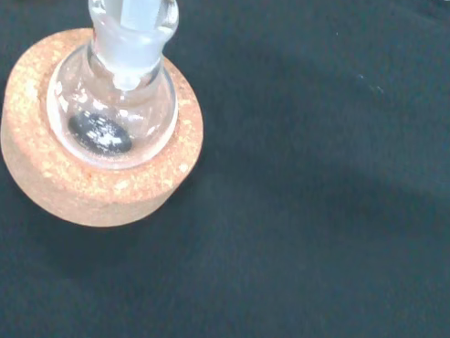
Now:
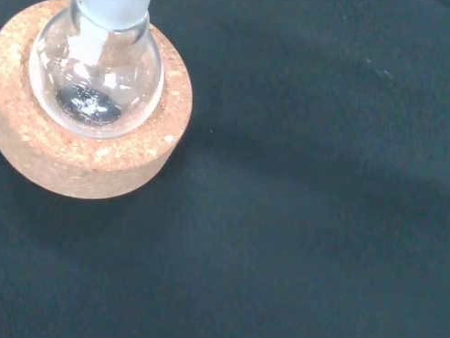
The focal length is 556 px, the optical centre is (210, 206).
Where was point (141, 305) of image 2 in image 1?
[159, 330]
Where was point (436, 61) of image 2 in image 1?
[424, 74]
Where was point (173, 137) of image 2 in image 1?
[188, 166]
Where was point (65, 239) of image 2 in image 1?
[83, 268]
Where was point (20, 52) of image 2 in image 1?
[36, 87]
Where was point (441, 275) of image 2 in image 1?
[436, 285]
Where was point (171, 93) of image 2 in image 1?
[183, 122]
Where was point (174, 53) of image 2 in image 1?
[184, 82]
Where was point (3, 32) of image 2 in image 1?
[17, 67]
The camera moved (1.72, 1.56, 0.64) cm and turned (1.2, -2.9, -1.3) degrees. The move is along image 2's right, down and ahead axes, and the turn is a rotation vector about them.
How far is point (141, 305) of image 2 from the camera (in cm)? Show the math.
Same point in image 1: (159, 330)
Lens distortion: small
Corrected for the turn = (159, 330) rotated by (-1.2, 2.9, 1.3) degrees = (184, 341)
Shift in x = 184 - 141 = 43 px
Pixels from centre = 184 - 210 = -26 px
Depth = (focal length · move right - pixels from centre · move ahead) / shift = (556 · 1.72 - (-26) · 0.64) / 43 = (956.32 - (-16.64)) / 43 = 972.96 / 43 = 22.6 cm
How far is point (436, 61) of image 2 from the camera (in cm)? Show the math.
Same point in image 1: (424, 74)
Lens distortion: small
Corrected for the turn = (424, 74) rotated by (-1.2, 2.9, 1.3) degrees = (459, 89)
Shift in y = 89 - 61 = 28 px
Pixels from centre = 89 - 206 = -117 px
Depth = (focal length · move down - pixels from centre · move ahead) / shift = (556 · 1.56 - (-117) · 0.64) / 28 = (867.36 - (-74.88)) / 28 = 942.24 / 28 = 33.7 cm
